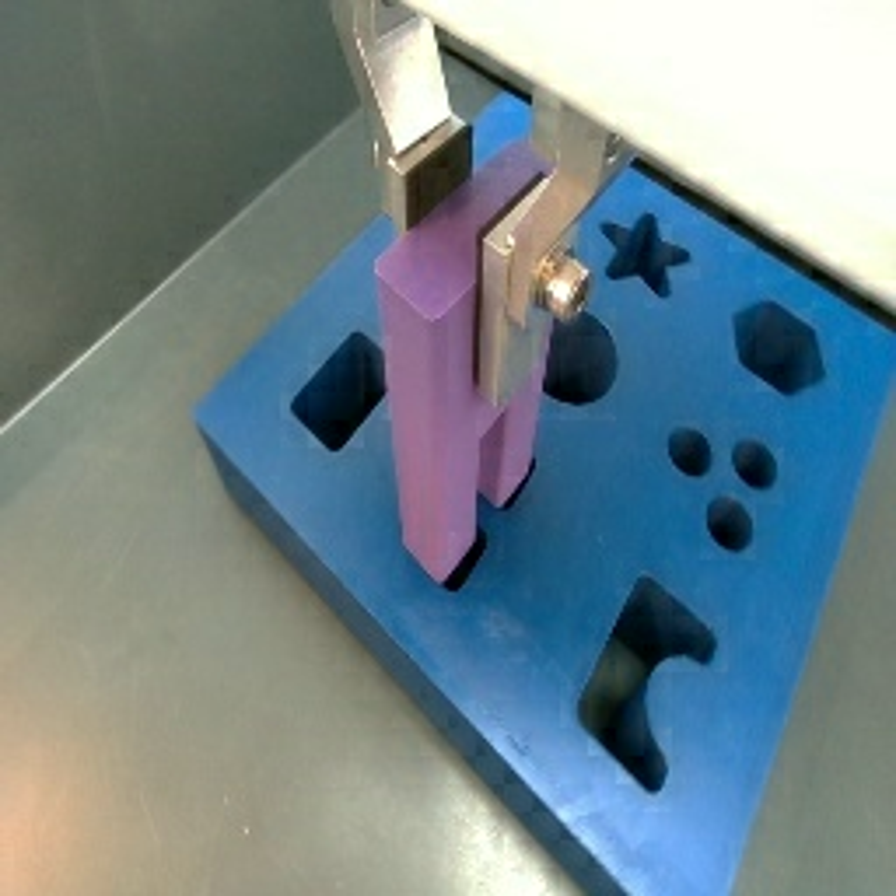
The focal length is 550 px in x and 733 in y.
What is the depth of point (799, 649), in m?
0.191
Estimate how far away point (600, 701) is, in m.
0.228
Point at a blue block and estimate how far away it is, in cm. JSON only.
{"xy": [701, 551], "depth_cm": 20.5}
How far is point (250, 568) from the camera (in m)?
0.249
